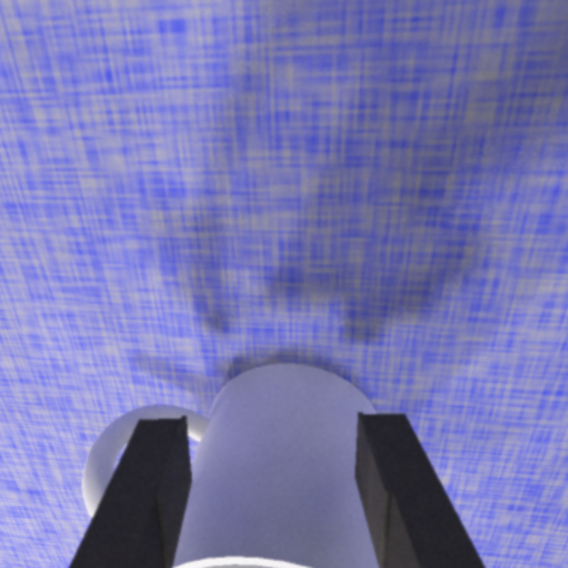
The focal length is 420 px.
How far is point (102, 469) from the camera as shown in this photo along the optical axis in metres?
0.142

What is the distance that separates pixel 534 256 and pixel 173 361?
5.95 inches

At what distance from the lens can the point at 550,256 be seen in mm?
148

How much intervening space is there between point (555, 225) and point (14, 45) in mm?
190

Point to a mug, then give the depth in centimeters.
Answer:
(270, 516), 12.2 centimeters

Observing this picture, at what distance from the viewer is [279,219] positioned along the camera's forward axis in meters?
0.153

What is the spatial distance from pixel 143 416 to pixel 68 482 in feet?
0.393

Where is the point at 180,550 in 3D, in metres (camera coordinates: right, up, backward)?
(-0.031, -0.078, -0.123)

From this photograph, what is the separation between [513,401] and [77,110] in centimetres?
20.4

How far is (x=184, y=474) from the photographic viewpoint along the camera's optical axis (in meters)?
0.112

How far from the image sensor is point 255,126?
0.453 feet

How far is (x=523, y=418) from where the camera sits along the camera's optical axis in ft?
0.601

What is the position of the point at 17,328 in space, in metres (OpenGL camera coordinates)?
(-0.124, -0.020, -0.191)

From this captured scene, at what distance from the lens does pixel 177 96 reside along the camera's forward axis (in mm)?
136

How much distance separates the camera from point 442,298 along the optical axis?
0.161 m
